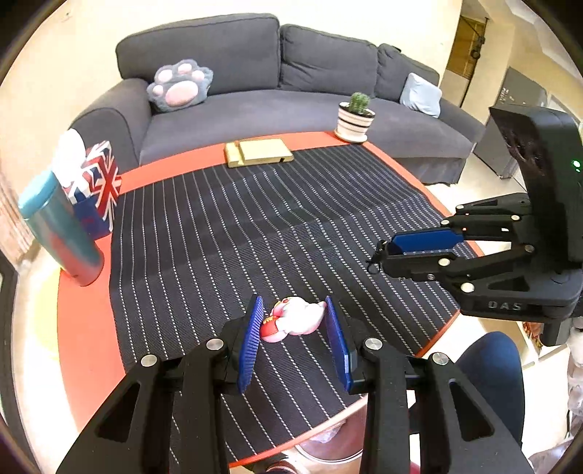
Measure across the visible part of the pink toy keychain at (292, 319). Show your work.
Physical size ≈ 2.1 cm
Endpoints: (287, 297), (296, 335)
Apparent size = √((296 − 287)² + (335 − 297)²) = 39 px
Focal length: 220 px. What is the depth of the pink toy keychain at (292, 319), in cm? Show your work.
Distance = focal length × physical size / apparent size = 220 × 2.1 / 39 = 11.8 cm
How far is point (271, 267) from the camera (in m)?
0.27
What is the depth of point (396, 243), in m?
0.17
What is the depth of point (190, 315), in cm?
21.9
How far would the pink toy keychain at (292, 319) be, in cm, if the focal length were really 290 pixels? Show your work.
Distance = focal length × physical size / apparent size = 290 × 2.1 / 39 = 15.6 cm
